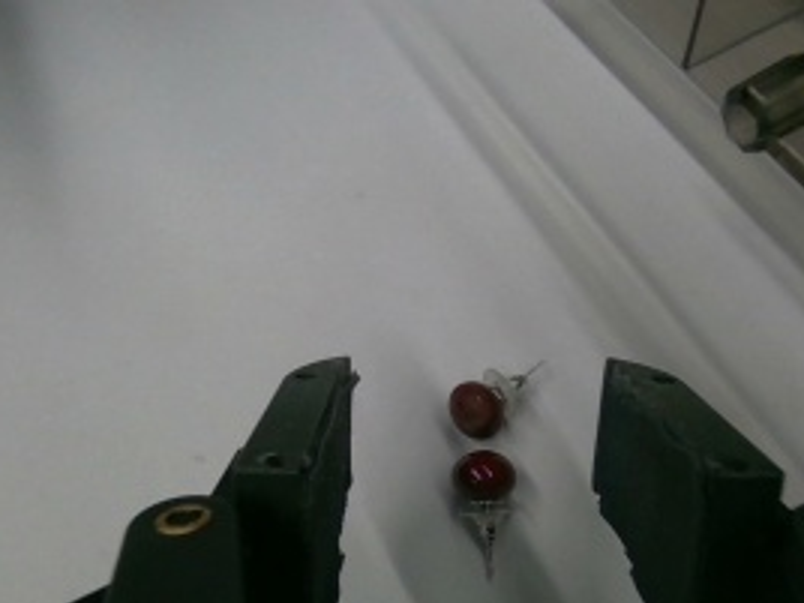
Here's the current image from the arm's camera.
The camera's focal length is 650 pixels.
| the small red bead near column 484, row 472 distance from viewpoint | 116 mm |
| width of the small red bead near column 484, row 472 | 11 mm |
